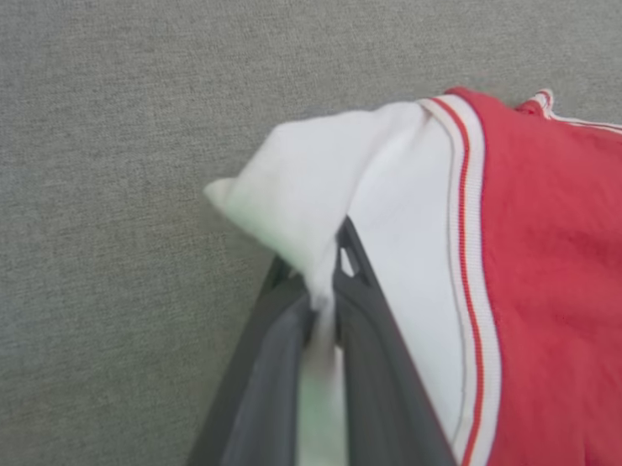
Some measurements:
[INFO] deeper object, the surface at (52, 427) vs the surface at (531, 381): surface at (531, 381)
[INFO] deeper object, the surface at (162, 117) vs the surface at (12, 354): surface at (162, 117)
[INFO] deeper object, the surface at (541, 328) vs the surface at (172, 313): surface at (541, 328)
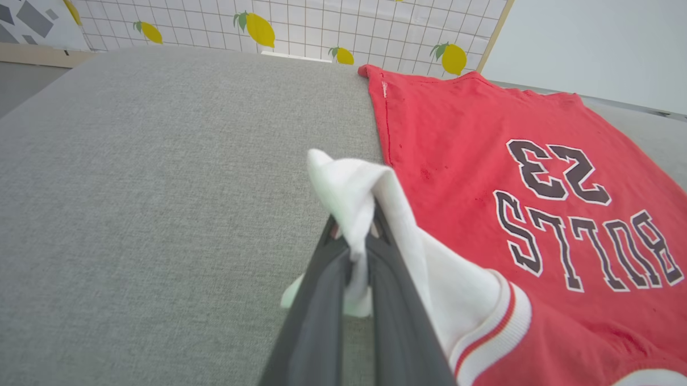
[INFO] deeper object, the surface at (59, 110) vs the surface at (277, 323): surface at (59, 110)
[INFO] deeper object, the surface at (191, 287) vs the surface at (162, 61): surface at (162, 61)
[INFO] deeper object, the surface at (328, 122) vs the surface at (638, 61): surface at (638, 61)
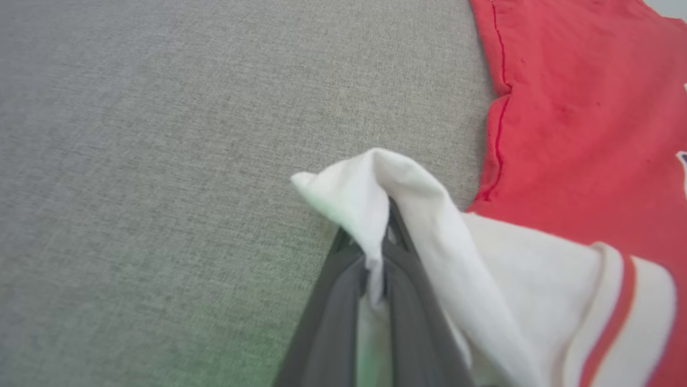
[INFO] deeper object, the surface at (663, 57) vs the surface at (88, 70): surface at (663, 57)
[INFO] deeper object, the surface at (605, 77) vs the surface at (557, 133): surface at (605, 77)
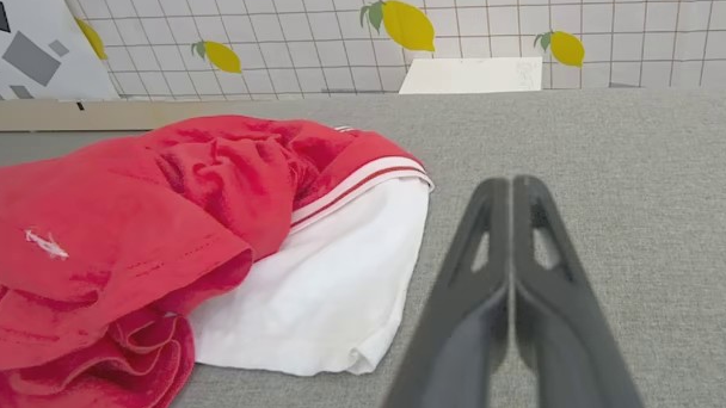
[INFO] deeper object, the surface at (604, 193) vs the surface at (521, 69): surface at (521, 69)
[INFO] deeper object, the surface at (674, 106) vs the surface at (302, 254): surface at (674, 106)
